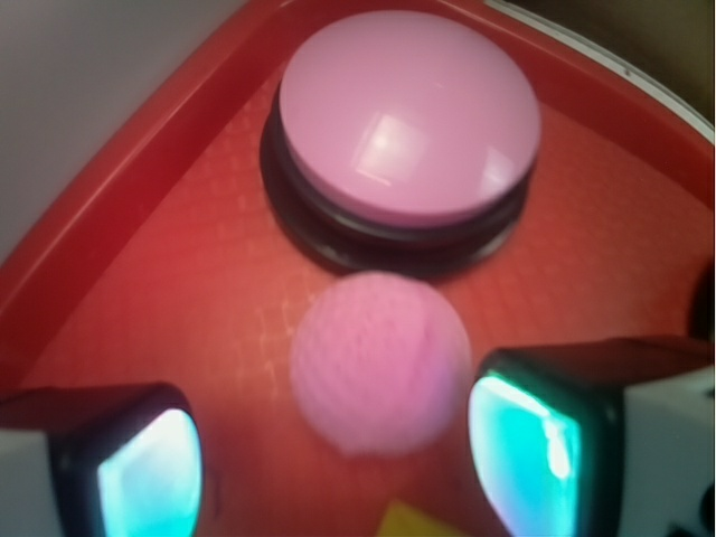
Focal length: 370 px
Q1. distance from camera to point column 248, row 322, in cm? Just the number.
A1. 10.7

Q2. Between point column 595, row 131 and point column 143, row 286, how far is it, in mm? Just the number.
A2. 175

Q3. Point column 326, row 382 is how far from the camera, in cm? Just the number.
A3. 7.5

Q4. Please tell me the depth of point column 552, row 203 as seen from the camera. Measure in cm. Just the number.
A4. 12.8

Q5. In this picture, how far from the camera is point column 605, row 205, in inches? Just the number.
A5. 5.1

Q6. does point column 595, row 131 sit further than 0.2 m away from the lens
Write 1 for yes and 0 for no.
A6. 0

